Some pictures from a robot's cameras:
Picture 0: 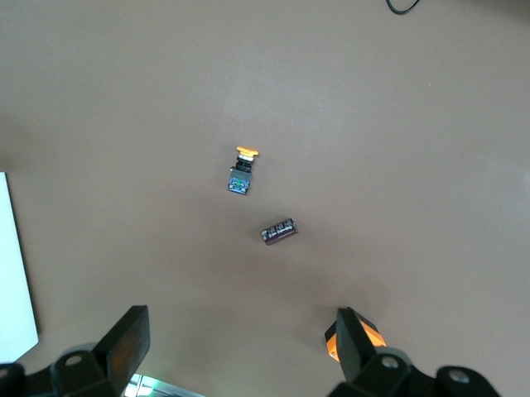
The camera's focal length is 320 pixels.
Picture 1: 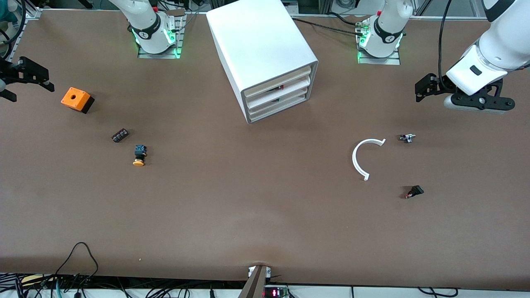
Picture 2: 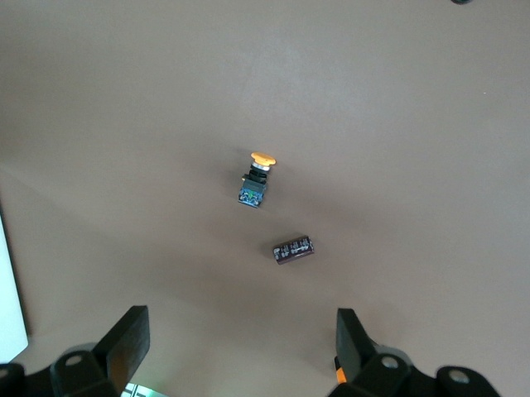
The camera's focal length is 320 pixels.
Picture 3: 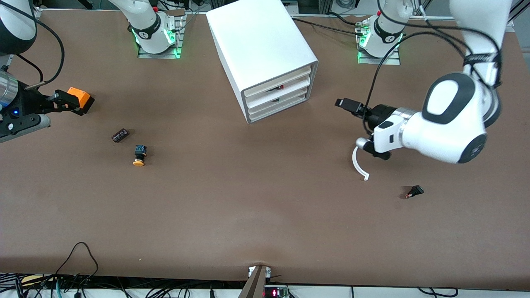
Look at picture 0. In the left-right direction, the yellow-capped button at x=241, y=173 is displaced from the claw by 0.03 m to the left.
